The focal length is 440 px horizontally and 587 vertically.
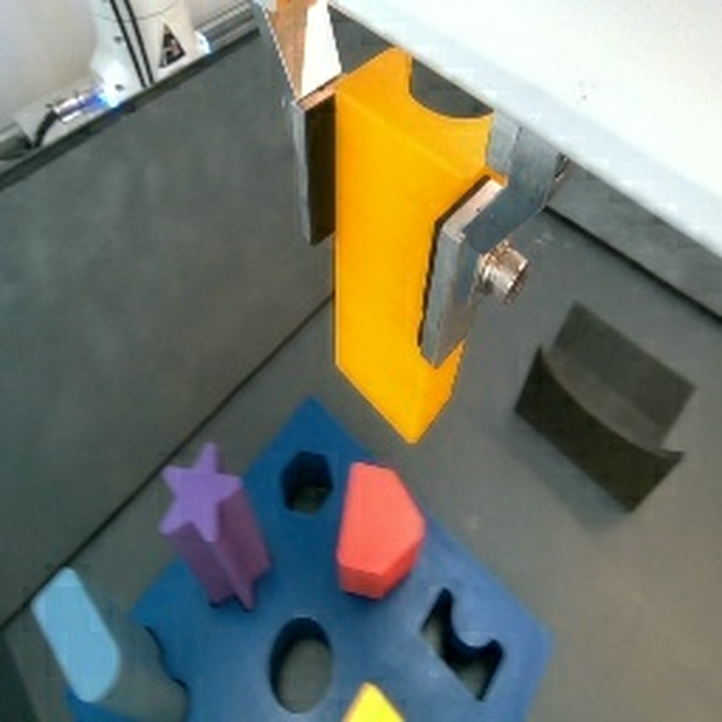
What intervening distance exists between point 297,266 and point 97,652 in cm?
32.9

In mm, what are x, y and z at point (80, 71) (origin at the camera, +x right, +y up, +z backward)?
(-480, 387, -771)

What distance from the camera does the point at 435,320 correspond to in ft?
0.416

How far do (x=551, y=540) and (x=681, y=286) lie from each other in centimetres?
29.0

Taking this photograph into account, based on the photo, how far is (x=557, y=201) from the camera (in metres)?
0.551

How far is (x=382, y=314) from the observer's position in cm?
16.6

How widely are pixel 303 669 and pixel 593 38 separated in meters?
0.340

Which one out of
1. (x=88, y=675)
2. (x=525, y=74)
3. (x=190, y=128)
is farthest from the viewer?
(x=190, y=128)

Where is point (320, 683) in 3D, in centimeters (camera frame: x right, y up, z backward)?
(-2.4, -17.6, -32.2)

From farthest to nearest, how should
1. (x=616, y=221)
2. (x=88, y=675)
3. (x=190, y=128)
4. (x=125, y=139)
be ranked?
(x=616, y=221) → (x=190, y=128) → (x=125, y=139) → (x=88, y=675)

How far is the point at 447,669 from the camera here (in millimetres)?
285

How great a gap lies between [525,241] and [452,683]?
40.2 centimetres

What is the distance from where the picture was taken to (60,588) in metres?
0.212

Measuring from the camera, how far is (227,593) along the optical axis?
0.990ft

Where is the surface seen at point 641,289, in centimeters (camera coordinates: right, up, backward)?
(33.3, 6.5, -50.4)

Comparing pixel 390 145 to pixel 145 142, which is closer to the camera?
pixel 390 145

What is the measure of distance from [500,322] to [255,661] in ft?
1.145

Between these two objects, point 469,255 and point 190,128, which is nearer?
point 469,255

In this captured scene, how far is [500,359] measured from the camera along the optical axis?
460mm

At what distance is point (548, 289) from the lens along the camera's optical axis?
0.506 meters

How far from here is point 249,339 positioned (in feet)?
1.457

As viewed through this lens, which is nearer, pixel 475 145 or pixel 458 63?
pixel 458 63

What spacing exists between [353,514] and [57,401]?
0.257 metres
